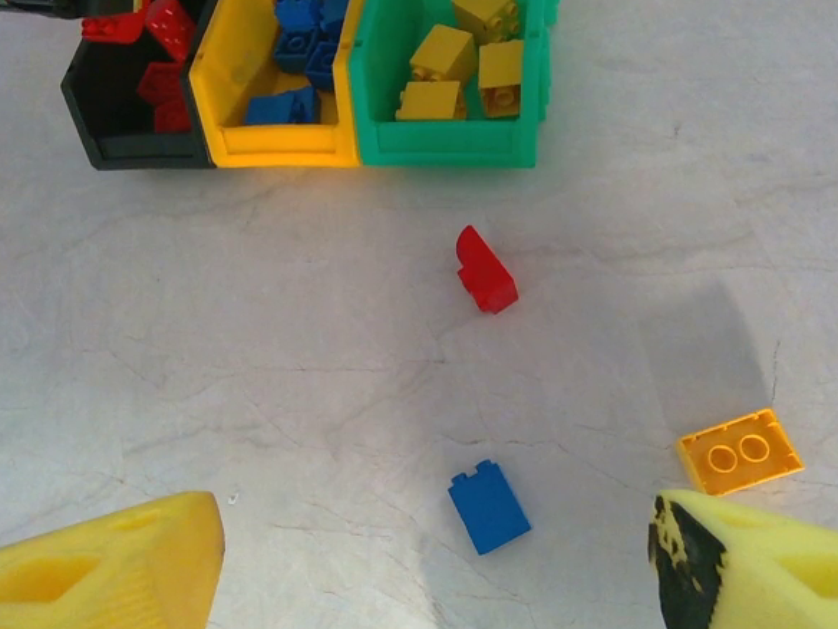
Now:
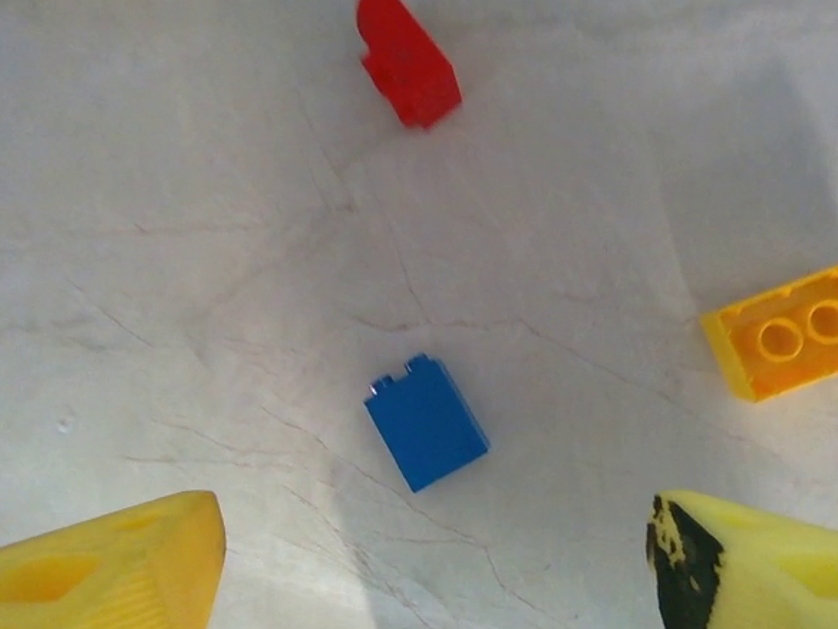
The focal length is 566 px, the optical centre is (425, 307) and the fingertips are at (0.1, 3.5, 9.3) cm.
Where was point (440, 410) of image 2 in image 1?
[499, 497]
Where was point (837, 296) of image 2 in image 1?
[757, 432]
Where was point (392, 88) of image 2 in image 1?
[475, 289]
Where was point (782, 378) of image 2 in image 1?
[725, 483]
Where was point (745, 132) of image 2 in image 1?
[701, 326]
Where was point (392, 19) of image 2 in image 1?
[477, 249]
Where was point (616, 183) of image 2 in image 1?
[618, 354]
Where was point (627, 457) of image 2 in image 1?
[629, 541]
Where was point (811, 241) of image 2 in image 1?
[747, 398]
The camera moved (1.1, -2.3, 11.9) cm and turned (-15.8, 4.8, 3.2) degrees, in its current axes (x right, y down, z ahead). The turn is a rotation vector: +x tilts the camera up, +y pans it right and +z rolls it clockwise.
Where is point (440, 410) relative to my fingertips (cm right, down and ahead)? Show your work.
In image 1: (499, 497)
Lens distortion: small
Corrected for the turn = (499, 497) rotated by (15.8, -4.8, -3.2) degrees = (454, 331)
Parallax in y = 331 - 410 = -79 px
Pixels from centre = 331 - 307 = 24 px
Depth = (focal length × move down - pixels from centre × move ahead) / parallax = (566 × (-2.3) - 24 × 11.9) / (-79) = (-1301.8 - 285.6) / (-79) = -1587.4 / (-79) = 20.1 cm
Right of the camera = (x - centre x) × depth / focal length = (440 - 425) × 20.1 / 566 = 0.5 cm
Down from the camera = (y - centre y) × depth / focal length = (410 - 307) × 20.1 / 566 = 3.7 cm
Offset = (right, down, depth) - fingertips = (0.5, 3.7, 20.1) - (0.1, 3.5, 9.3) = (0.4, 0.2, 10.8) cm
Between the fingers? no
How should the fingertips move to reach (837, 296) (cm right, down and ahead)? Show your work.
In image 1: (757, 432)
Lens distortion: small
Corrected for the turn = (757, 432) rotated by (15.8, -4.8, -3.2) degrees = (693, 256)
Parallax in x = 693 - 837 = -144 px
Pixels from centre = 693 - 425 = 268 px
Depth = (focal length × move right - pixels from centre × move ahead) / parallax = (566 × 1.1 - 268 × 11.9) / (-144) = (622.6 - 3189.2) / (-144) = -2566.6 / (-144) = 17.8 cm
Right of the camera ≈ 13.1 cm
Down from the camera ≈ -0.4 cm
Offset = (right, down, depth) - fingertips = (13.1, -0.4, 17.8) - (0.1, 3.5, 9.3) = (13.0, -3.9, 8.5) cm
Between the fingers? no
